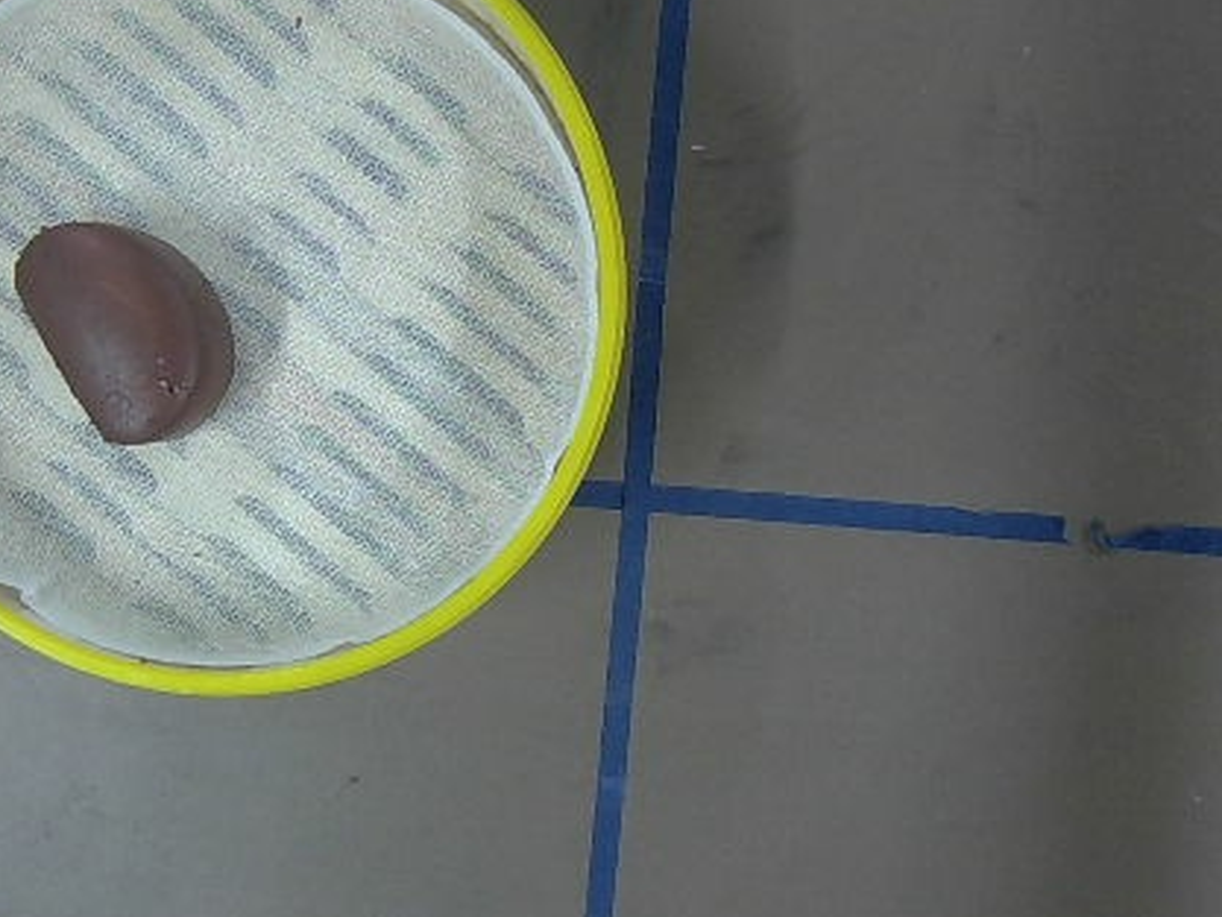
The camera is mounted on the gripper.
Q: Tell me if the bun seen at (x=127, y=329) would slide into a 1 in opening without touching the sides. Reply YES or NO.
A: NO
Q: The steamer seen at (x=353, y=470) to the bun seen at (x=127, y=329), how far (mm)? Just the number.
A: 79
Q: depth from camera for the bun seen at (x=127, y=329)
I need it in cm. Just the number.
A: 35.8
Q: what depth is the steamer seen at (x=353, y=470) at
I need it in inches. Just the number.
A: 15.9
